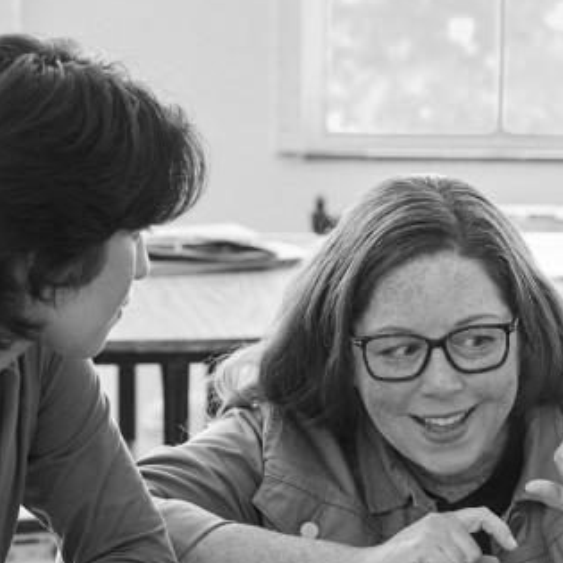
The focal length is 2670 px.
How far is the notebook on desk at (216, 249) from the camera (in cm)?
388.8
